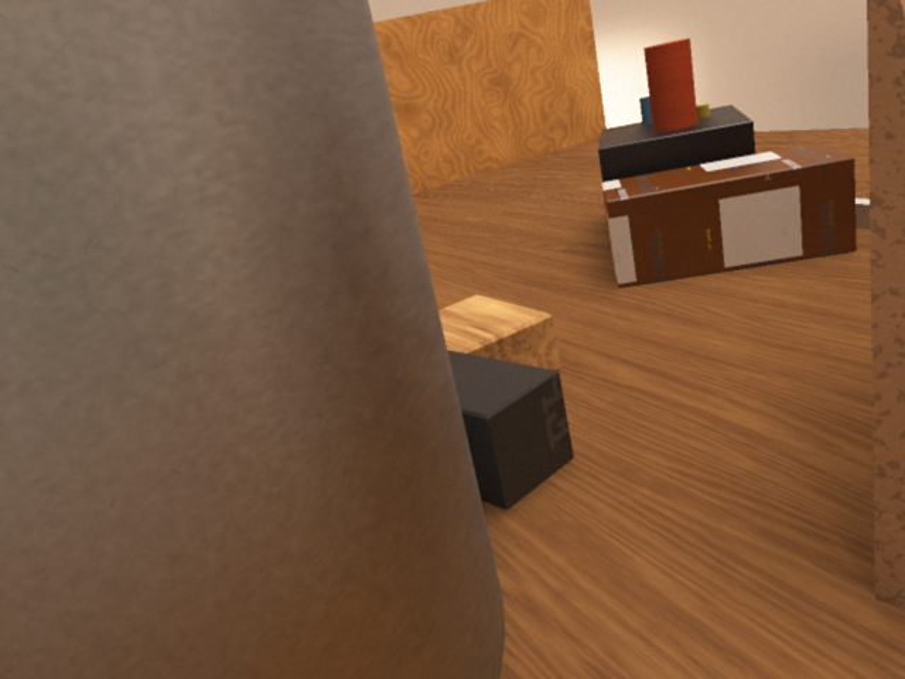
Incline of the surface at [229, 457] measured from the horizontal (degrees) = 90
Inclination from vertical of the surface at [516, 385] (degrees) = 89
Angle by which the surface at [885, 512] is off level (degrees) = 90
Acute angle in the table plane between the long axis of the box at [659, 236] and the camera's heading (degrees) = 78
